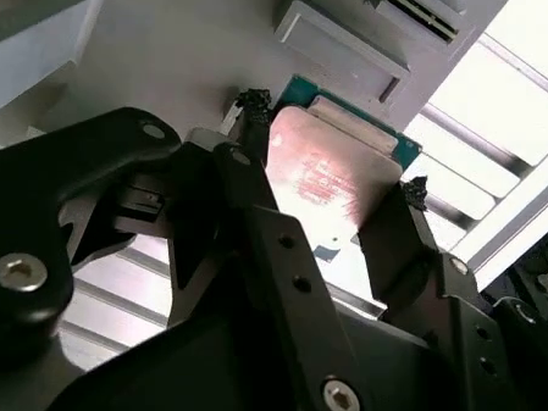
camera distance: pixel (419,275) less than the cpu at (322,182)? Yes or no?
yes
Which of these two is further from the camera: pixel (292,278), pixel (139,198)? Tell me briefly.
Probably pixel (139,198).
What depth does the camera see pixel (333,318) at? [centimeters] Answer in a sentence.
It's about 7.6 cm away.
Check: pixel (71,16) nearer than 40 cm to camera? Yes or no?
yes
hey which is further back, pixel (313,320) or pixel (380,17)
Answer in a sentence.
It's pixel (380,17).
